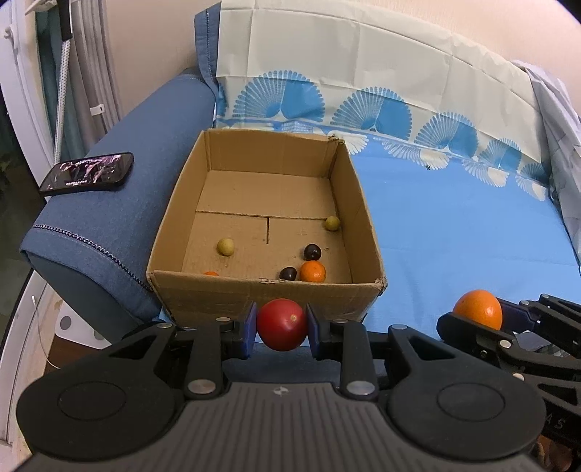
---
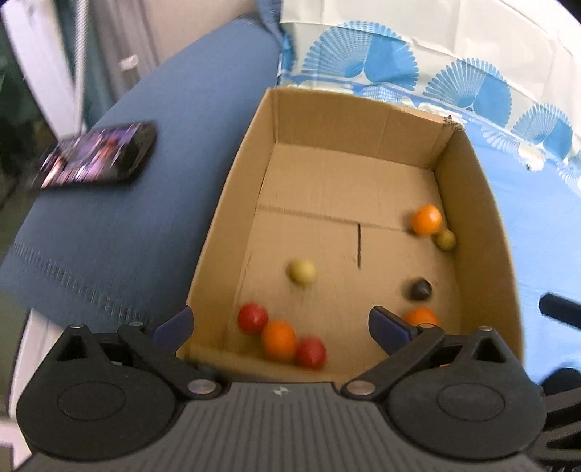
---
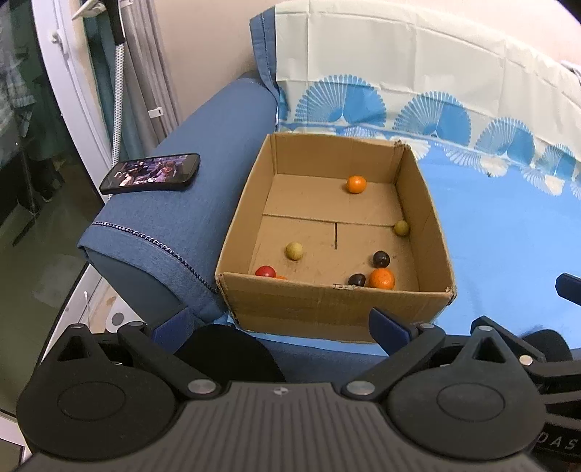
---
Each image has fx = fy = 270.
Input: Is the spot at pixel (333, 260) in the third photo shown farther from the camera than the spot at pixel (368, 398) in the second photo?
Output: Yes.
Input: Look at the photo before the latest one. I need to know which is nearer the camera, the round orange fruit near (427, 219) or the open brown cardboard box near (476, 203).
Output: The open brown cardboard box.
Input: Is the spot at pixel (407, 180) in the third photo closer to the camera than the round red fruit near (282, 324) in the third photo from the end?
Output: No.
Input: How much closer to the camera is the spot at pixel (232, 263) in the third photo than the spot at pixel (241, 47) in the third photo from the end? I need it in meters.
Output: 0.262 metres.
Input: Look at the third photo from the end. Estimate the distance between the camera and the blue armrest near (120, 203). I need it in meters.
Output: 0.317 metres.
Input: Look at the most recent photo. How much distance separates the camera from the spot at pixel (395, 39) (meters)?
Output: 0.540 metres.
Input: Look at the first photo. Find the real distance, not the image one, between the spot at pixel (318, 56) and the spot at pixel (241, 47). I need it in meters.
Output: 0.219 metres.
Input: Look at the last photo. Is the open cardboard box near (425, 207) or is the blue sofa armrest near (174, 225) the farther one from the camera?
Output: The open cardboard box.
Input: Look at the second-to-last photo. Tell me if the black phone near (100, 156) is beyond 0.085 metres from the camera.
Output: Yes.
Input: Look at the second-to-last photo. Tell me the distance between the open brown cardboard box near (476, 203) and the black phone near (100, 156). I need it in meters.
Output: 0.406 metres.
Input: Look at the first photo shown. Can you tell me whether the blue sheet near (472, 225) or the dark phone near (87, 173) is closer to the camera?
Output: The dark phone.
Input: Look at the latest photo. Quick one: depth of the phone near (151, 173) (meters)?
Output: 0.356 metres.
